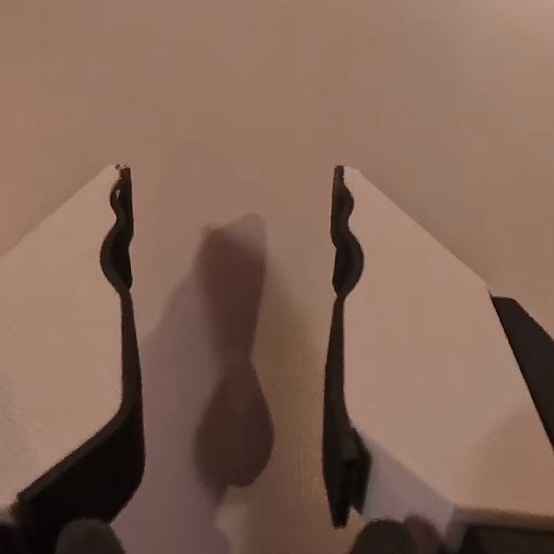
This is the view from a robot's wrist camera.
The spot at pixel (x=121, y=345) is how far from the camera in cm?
8.2 centimetres

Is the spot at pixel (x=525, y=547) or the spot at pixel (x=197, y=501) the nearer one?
the spot at pixel (x=525, y=547)

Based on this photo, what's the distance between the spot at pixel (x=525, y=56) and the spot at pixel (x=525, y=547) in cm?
20.5 centimetres

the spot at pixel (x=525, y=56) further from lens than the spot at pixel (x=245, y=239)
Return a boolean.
true

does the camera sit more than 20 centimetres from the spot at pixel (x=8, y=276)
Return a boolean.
false

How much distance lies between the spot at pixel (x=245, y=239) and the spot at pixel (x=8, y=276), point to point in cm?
10.0 centimetres

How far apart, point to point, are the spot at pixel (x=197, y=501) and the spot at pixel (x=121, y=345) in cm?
9.8 centimetres

